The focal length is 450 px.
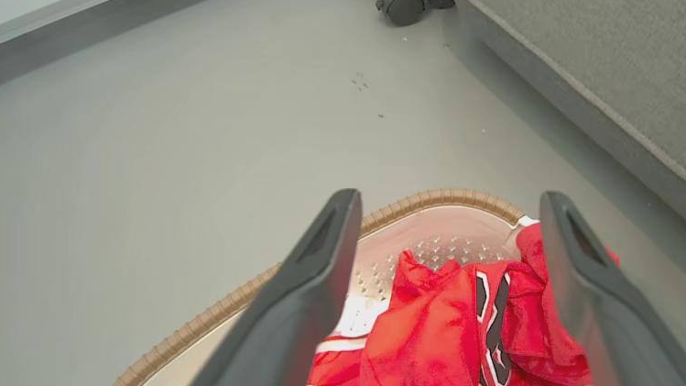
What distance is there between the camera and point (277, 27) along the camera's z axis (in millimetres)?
632

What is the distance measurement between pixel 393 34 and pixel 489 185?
263mm

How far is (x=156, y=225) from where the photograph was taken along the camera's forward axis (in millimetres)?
502

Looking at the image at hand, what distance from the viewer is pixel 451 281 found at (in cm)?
29.7

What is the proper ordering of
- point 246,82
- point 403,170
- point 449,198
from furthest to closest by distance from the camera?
point 246,82, point 403,170, point 449,198

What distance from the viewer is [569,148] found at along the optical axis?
48.0 cm

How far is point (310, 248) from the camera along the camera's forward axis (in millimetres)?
92

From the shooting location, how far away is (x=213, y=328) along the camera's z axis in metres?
0.288

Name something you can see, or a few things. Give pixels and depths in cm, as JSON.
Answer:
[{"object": "clothing", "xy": [445, 361], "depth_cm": 27.8}]

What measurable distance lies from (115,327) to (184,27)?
0.398 m

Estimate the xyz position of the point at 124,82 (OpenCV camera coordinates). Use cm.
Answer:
(-26.5, -13.8, 61.0)

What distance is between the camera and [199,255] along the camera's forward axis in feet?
1.571

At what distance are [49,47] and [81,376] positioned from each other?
1.451 ft

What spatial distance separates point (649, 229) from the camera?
419 millimetres

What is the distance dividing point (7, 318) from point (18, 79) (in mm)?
321

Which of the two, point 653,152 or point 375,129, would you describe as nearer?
point 653,152

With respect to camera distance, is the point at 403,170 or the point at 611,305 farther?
the point at 403,170

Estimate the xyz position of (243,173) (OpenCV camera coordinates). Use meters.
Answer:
(-0.104, -0.022, 0.519)
